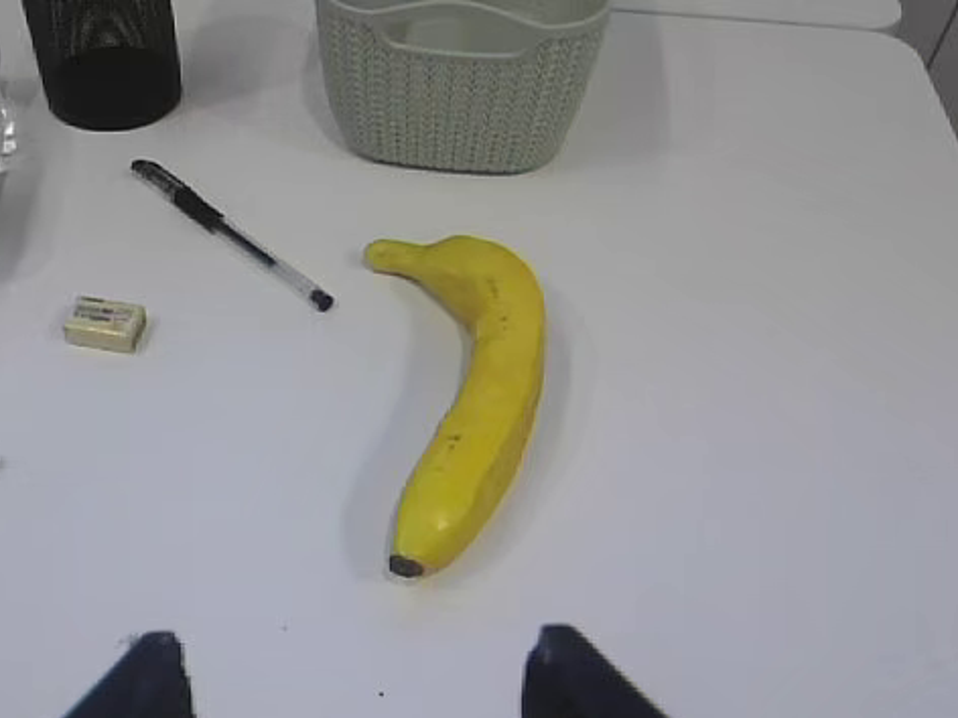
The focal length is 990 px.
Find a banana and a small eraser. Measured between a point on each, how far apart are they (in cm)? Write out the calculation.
Banana: pixel (482, 282), depth ≈ 44.3 cm
Small eraser: pixel (106, 325), depth ≈ 45.5 cm
Gap in the image plane ≈ 17.1 cm
Depth gap = 45.5 − 44.3 = 1.2 cm
Straight-line distance = √(gap in the image plane² + depth gap²) = √(17.1² + 1.2²) = 17.1 cm
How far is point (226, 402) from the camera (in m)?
0.441
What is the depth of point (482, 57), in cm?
47.7
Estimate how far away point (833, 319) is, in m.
0.478
